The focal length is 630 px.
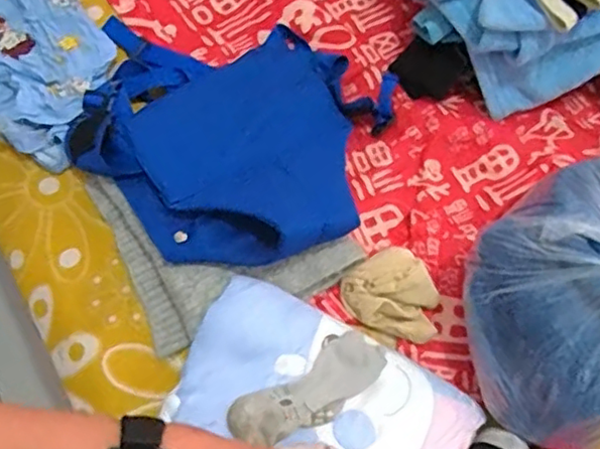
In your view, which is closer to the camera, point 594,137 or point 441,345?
point 441,345

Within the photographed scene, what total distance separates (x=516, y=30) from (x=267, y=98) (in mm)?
279

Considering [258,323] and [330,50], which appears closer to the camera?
[258,323]

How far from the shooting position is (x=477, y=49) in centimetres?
69.4

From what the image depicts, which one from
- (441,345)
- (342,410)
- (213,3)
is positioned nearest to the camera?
(342,410)

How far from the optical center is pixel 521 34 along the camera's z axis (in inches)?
26.33

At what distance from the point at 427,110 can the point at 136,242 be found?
0.37 metres

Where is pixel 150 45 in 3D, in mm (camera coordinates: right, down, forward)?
(-190, -228, 805)

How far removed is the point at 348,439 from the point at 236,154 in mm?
323

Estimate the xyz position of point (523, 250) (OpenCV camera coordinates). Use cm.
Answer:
(19.4, 2.2, 54.6)

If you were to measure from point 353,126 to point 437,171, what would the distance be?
0.368 ft

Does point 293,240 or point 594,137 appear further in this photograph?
point 594,137

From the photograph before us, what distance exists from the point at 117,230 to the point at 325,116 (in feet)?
0.88

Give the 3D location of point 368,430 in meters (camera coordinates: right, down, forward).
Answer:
(0.064, 0.193, 0.591)

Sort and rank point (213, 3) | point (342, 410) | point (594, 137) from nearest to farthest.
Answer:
point (342, 410) → point (594, 137) → point (213, 3)

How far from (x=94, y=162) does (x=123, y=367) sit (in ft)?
0.74

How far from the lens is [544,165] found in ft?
2.38

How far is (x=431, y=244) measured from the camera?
691 millimetres

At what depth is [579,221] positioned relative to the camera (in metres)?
0.52

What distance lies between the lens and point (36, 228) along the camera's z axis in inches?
29.04

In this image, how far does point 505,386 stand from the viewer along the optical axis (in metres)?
0.57

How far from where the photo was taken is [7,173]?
0.76m

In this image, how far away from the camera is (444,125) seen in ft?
2.45
